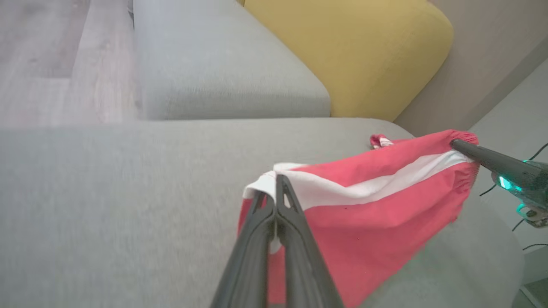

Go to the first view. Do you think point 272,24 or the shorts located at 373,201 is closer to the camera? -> From the camera's viewpoint, the closer of point 272,24 and the shorts located at 373,201 is the shorts located at 373,201.
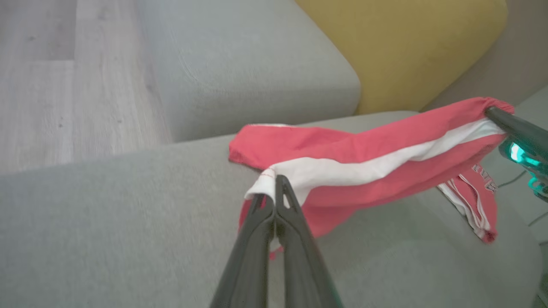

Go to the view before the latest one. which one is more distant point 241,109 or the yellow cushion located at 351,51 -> Of point 241,109 and the yellow cushion located at 351,51, the one farther from the camera is the yellow cushion located at 351,51.
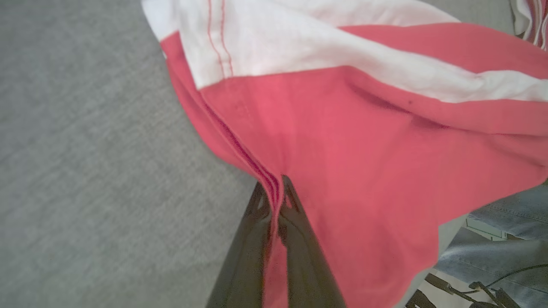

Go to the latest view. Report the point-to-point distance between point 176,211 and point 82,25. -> The real-world distance between point 176,211 and point 82,25 is approximately 81 mm.
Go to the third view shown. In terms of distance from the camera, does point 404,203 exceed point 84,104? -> Yes
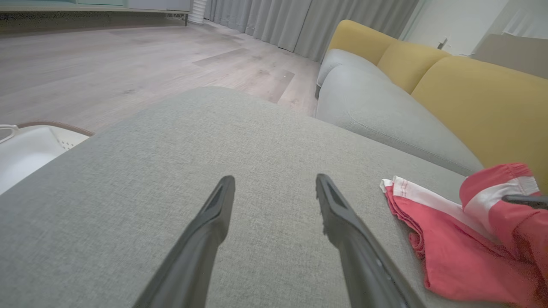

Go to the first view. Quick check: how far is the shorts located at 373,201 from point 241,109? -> The segment joining the shorts located at 373,201 and point 241,109 has a length of 449 mm.
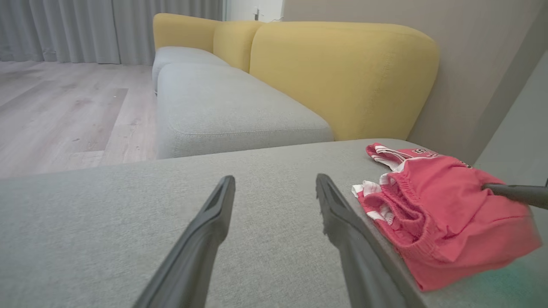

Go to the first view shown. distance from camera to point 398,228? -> The distance from the camera to point 398,228 comes out to 206 mm.
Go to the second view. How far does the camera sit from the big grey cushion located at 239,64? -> The big grey cushion located at 239,64 is at a depth of 468 mm.
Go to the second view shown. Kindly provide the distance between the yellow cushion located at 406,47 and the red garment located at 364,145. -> distance from the yellow cushion located at 406,47 to the red garment located at 364,145 is roughly 587 mm
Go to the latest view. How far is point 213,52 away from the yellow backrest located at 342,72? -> The actual distance between point 213,52 and the yellow backrest located at 342,72 is close to 2158 mm.
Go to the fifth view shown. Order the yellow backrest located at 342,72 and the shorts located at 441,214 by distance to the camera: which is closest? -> Between the yellow backrest located at 342,72 and the shorts located at 441,214, the one that comes first in depth is the shorts.
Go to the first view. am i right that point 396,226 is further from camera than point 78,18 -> No
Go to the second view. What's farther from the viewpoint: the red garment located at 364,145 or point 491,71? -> Comparing how far the red garment located at 364,145 and point 491,71 are from the camera, the farther is point 491,71.
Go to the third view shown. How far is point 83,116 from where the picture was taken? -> Along the camera's viewing axis, point 83,116 is 76 mm out.
